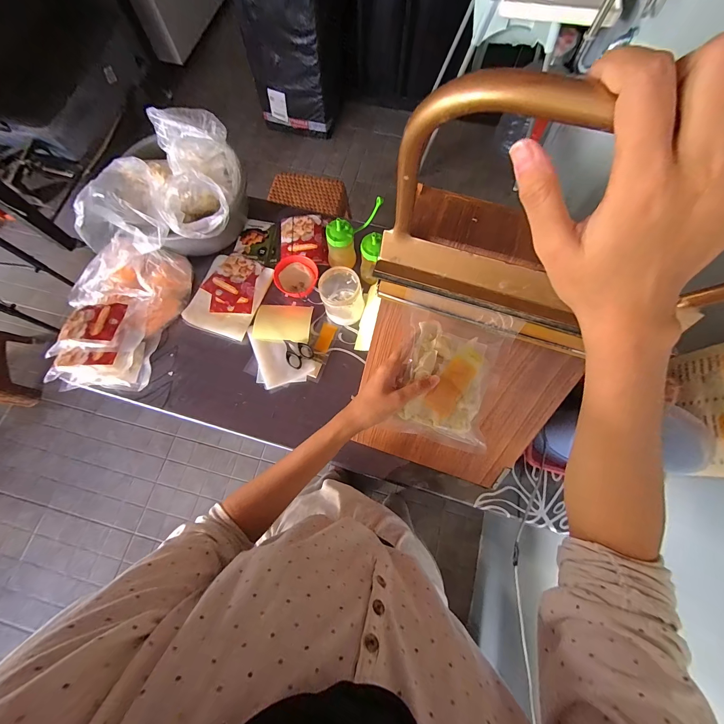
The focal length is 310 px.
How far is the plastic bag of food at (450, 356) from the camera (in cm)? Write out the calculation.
Edges: (464, 304), (426, 437)
True size ≈ 17.4 cm
Size in the image = √((464 - 426)² + (437 - 304)²) = 138 px
Depth = focal length · true size / size in the image = 310 · 17.4 / 138 = 39.1 cm
